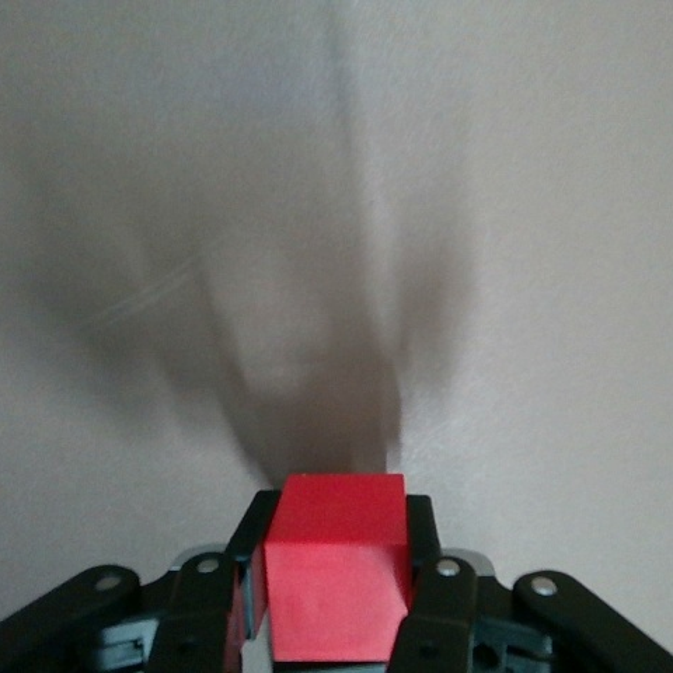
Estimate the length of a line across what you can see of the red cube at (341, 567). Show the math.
Actual size ≈ 3.3 cm
Opposite edges: (267, 567), (408, 567)
Size in pixels = 408 - 267 = 141 px
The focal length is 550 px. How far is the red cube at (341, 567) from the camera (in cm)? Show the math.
Distance = focal length × actual size / size in pixels = 550 × 3.3 / 141 = 12.9 cm
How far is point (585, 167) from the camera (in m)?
0.15
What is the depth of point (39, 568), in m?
0.18
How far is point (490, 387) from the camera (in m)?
0.17
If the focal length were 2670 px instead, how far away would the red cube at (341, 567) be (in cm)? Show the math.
Distance = focal length × actual size / size in pixels = 2670 × 3.3 / 141 = 62.5 cm
